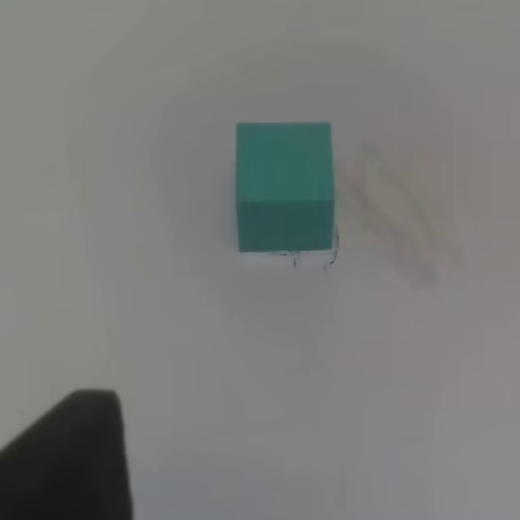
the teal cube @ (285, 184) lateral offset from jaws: 0.045 m left
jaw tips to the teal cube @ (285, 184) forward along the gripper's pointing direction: 0.245 m
